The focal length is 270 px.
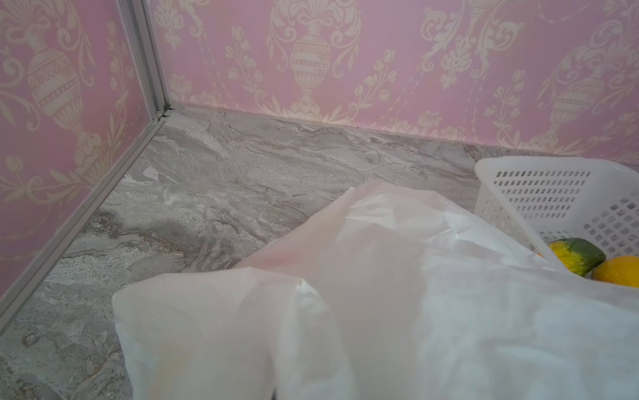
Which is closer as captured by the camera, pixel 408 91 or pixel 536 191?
pixel 536 191

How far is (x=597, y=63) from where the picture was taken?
0.547m

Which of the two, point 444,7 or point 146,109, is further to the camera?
point 146,109

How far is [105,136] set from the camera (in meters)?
0.458

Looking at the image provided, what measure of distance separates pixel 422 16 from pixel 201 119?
45.5 cm

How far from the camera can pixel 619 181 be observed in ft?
1.422

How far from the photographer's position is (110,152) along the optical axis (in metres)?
0.479

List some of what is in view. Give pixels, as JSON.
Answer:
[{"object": "film", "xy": [426, 332]}]

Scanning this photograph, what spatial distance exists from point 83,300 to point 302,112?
49.0 cm

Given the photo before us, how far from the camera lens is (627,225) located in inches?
16.75

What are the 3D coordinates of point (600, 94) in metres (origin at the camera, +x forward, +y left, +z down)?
(0.588, -0.577, -0.203)

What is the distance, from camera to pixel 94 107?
16.76 inches

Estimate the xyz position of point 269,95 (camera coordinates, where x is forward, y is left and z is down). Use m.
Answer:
(0.594, 0.111, -0.214)

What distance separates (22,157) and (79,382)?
0.869 feet

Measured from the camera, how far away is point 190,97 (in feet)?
1.958

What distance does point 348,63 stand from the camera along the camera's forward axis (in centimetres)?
54.8

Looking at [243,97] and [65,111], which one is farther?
[243,97]

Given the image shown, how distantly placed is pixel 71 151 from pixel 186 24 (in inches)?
11.53
